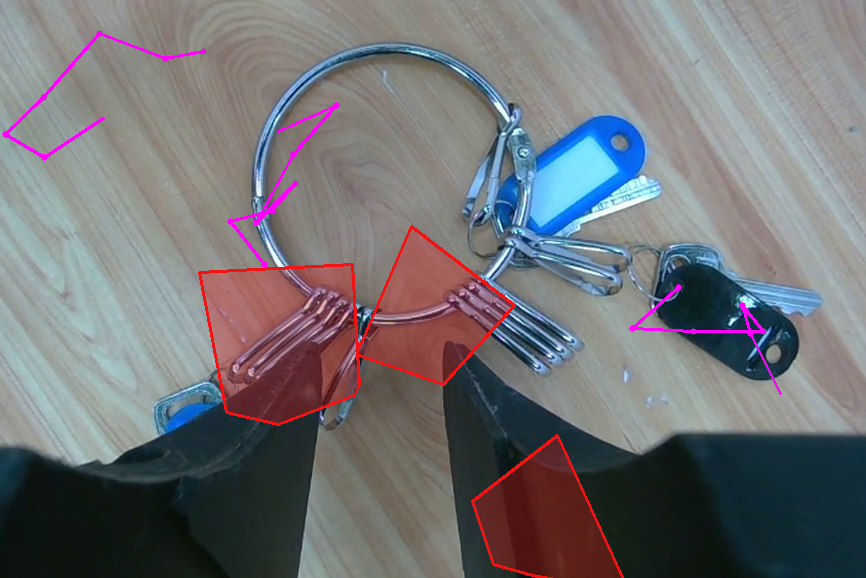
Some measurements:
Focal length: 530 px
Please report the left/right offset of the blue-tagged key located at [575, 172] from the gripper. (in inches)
Right 2.5in.

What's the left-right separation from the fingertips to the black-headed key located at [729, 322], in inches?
Right 4.4in.

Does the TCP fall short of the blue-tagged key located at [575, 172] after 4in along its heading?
No.

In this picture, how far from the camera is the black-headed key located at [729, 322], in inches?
Approx. 6.3in.

